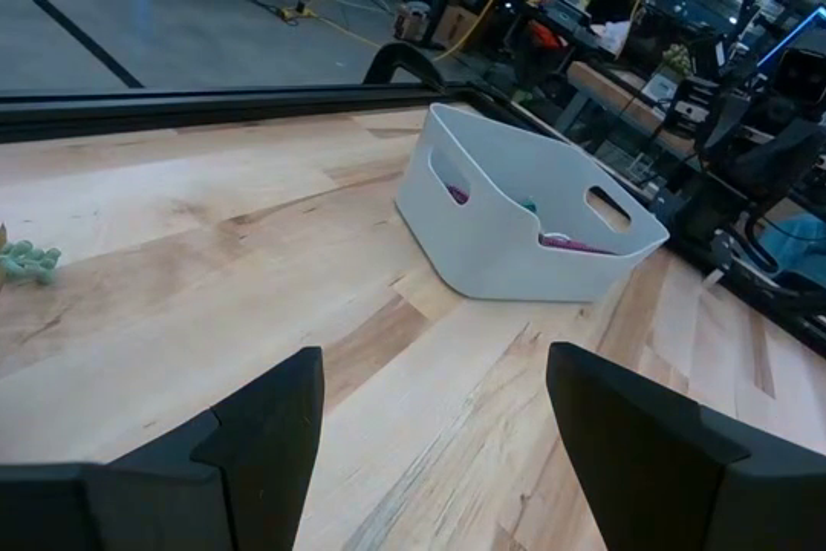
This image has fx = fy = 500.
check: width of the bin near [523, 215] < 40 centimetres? yes
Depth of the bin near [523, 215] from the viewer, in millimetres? Looks like 304 millimetres.
